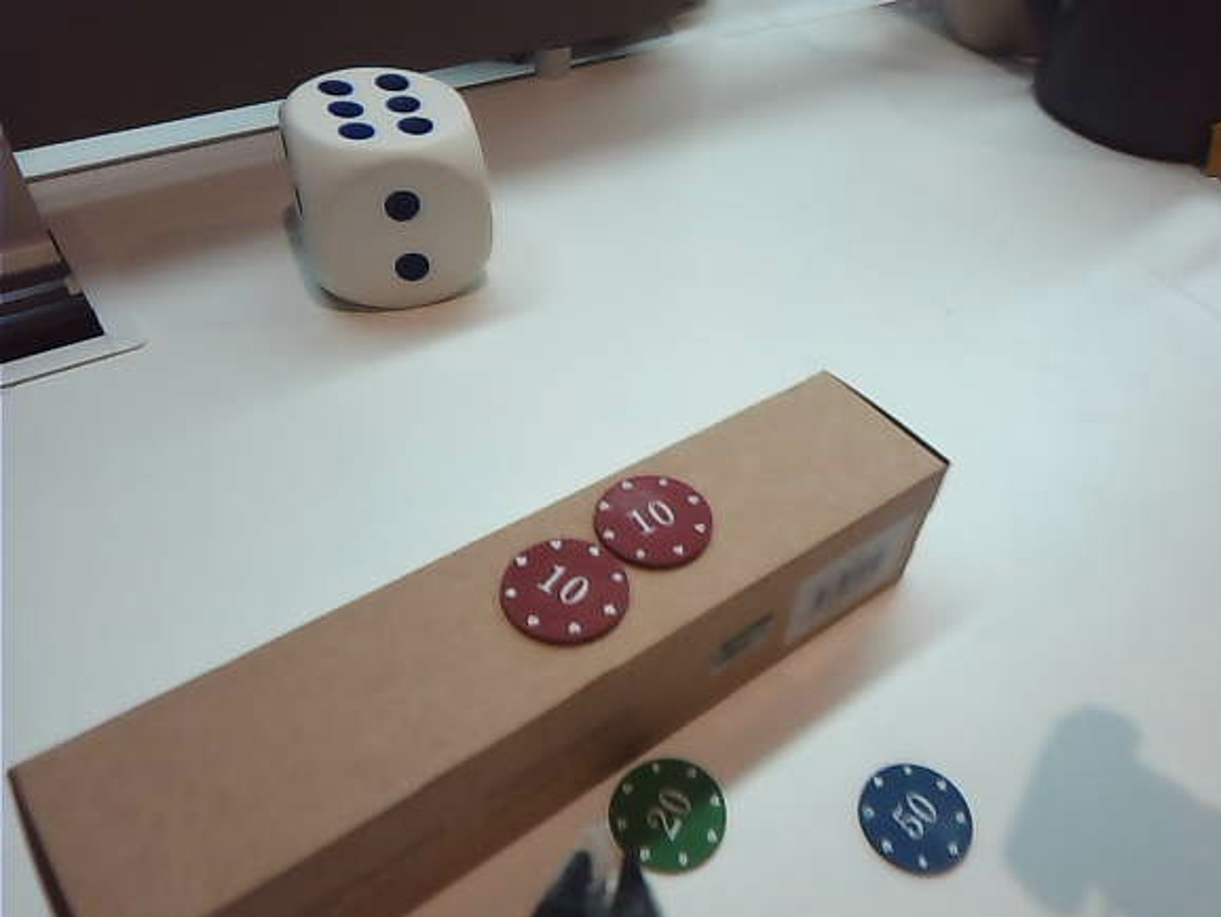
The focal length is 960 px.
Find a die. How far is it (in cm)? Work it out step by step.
Position in the image: (385, 184)
Edges: (376, 68), (397, 310)
Size in the image = √((397 − 376)² + (310 − 68)²) = 243 px
Real size ≈ 11.1 cm
Distance from the camera = focal length × real size / size in the image = 960 × 11.1 / 243 = 43.9 cm
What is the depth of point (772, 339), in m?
0.49
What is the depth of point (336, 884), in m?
0.25
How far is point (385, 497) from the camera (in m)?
0.39
